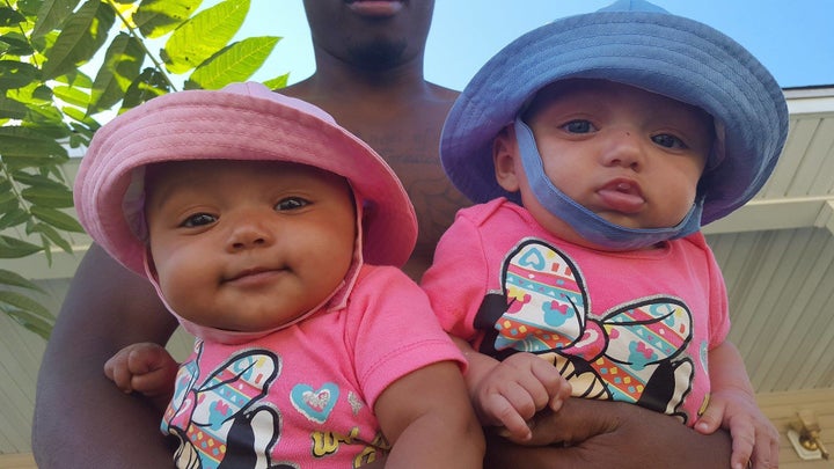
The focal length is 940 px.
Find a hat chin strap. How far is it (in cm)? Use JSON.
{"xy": [586, 217], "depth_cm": 69.2}
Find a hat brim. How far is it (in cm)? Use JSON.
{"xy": [631, 64], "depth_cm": 67.2}
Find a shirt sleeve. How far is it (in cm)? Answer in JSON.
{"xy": [458, 278], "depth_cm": 71.9}
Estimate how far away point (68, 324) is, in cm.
86.9
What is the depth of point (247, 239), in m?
0.632
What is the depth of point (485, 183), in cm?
83.1
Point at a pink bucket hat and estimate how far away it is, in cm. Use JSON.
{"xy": [232, 140], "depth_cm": 63.3}
